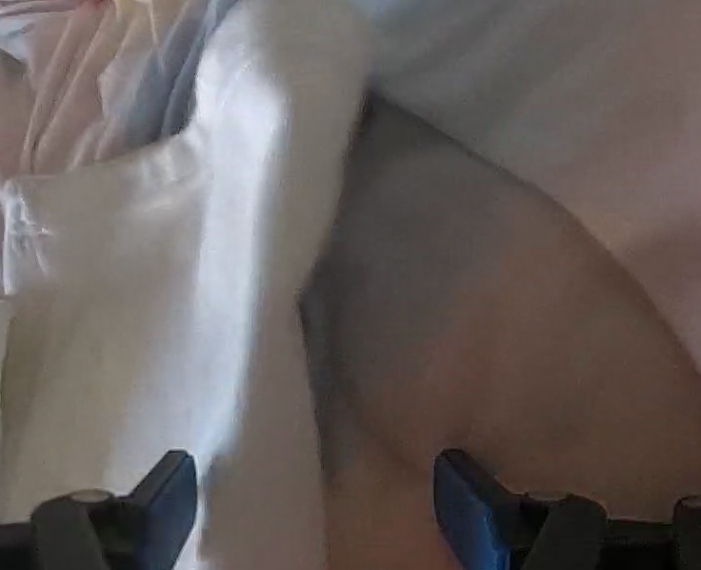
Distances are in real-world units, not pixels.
The estimated distance from the spot at column 601, row 121 to the spot at column 40, row 32 is 38 centimetres.
In this photo, of the spot at column 40, row 32 and the spot at column 380, row 390, the one closer to the camera is the spot at column 380, row 390.
Seen from the camera, the spot at column 80, row 250 lies at a depth of 26 centimetres.
